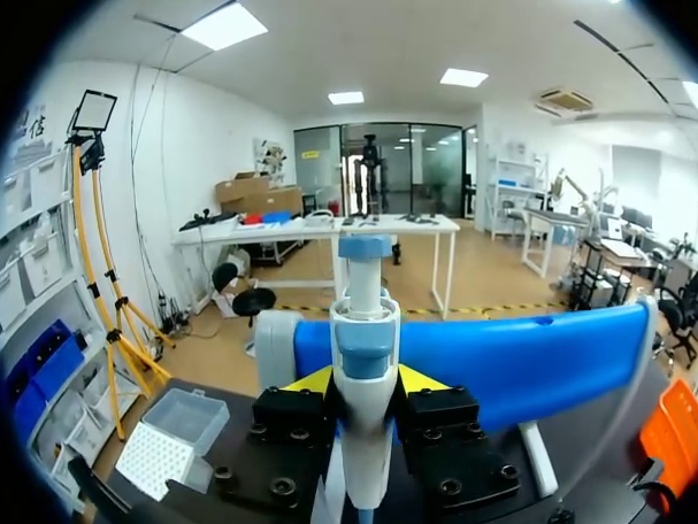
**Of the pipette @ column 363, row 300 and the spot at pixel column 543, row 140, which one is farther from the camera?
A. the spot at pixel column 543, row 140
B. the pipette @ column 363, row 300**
A. the spot at pixel column 543, row 140

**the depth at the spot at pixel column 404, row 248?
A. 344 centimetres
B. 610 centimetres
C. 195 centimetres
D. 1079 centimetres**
A. 344 centimetres

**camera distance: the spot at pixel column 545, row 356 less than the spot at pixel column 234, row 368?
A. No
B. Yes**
B. Yes

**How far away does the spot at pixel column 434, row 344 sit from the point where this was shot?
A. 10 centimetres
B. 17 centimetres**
A. 10 centimetres

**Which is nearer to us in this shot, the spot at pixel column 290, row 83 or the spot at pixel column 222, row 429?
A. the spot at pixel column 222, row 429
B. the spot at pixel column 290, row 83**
A. the spot at pixel column 222, row 429

